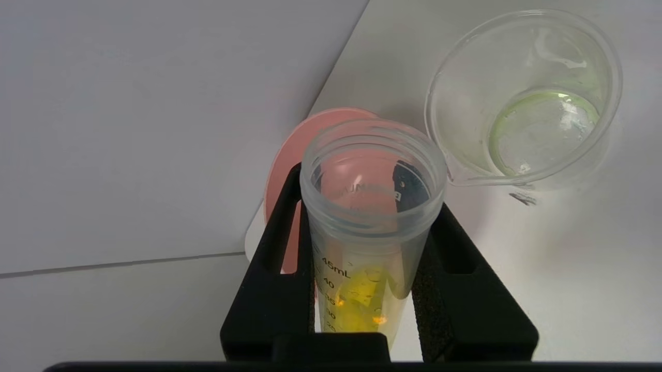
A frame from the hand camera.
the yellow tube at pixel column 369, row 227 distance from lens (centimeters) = 8.0
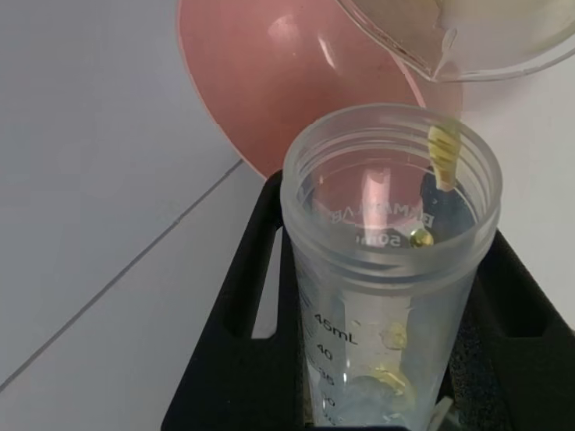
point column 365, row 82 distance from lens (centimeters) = 28.7
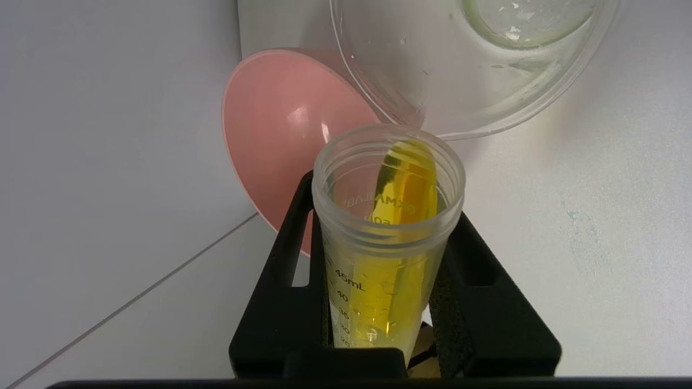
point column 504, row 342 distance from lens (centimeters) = 6.4
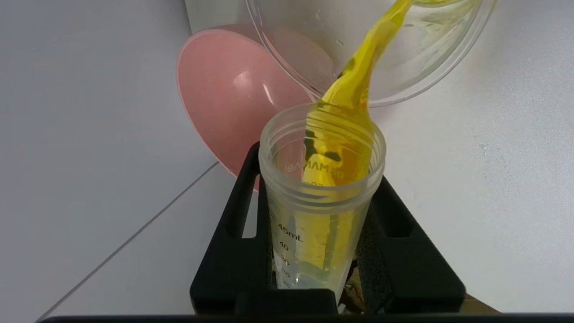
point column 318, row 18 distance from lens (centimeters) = 22.5
